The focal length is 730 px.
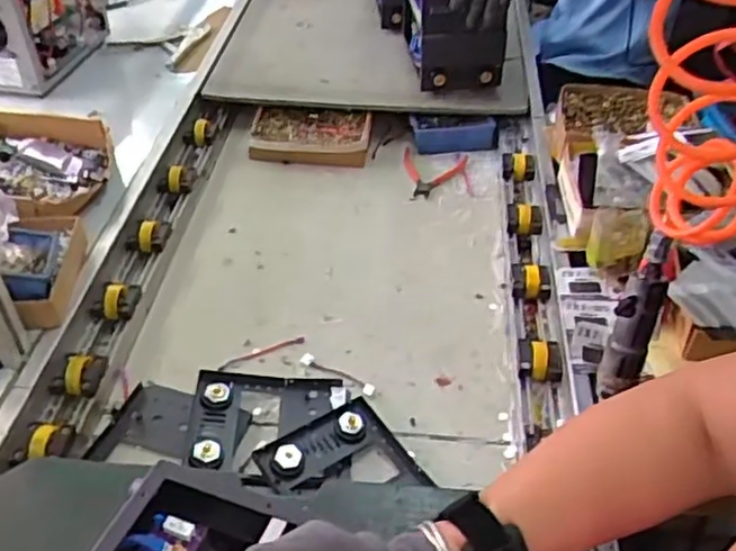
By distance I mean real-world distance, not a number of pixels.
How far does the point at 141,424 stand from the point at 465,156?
29.12 inches

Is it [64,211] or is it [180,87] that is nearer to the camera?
[64,211]

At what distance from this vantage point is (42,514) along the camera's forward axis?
704 millimetres

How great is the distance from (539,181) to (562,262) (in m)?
0.220

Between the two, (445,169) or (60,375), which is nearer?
(60,375)

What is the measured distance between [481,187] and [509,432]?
529 mm

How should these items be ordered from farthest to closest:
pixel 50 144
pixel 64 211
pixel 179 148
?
pixel 179 148, pixel 50 144, pixel 64 211

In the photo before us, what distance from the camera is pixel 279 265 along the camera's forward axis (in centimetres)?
110.1

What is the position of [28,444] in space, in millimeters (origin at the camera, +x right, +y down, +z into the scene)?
(-367, 183, 795)

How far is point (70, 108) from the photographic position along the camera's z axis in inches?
51.54

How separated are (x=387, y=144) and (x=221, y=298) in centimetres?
49.7

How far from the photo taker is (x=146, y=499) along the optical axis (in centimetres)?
54.8

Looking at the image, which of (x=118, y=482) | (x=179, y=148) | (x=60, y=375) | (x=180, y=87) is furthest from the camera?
(x=180, y=87)

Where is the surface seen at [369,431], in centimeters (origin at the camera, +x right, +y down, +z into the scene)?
(0.2, 18.0, 85.0)

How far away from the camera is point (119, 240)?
1.055 m

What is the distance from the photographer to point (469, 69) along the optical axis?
1.338 m

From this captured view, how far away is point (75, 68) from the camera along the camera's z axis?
4.468 ft

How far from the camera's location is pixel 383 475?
829 mm

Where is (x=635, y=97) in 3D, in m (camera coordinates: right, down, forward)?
(0.451, -0.301, 1.240)

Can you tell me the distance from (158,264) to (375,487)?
49.7 cm

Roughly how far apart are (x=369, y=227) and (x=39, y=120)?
0.540m

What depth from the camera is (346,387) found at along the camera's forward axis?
0.918 metres

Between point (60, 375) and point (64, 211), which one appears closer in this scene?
point (60, 375)
